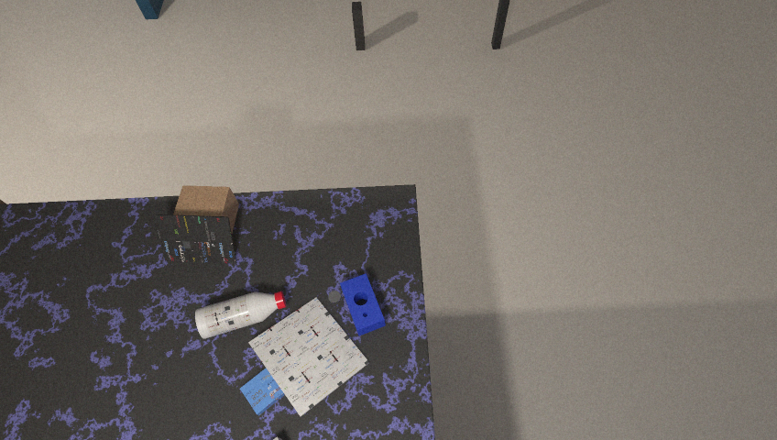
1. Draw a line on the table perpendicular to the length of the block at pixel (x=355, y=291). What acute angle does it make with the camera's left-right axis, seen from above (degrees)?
About 18 deg
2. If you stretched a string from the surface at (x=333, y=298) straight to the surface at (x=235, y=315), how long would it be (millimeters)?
About 174 mm
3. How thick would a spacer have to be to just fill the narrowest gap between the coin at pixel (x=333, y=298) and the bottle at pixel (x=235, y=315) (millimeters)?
About 77 mm
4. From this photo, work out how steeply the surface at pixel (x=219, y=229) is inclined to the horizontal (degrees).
About 58 deg
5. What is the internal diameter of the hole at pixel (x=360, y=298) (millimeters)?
About 25 mm
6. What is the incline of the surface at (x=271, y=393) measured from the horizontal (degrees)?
About 1 deg
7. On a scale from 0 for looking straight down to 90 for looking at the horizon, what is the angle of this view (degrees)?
About 30 deg
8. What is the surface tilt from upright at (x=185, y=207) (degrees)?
About 90 deg
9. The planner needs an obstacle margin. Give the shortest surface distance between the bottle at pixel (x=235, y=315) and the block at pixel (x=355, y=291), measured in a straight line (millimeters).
About 104 mm
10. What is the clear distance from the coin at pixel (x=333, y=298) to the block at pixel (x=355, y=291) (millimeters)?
About 5 mm
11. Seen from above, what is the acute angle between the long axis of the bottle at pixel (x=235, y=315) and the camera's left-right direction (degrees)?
About 17 deg
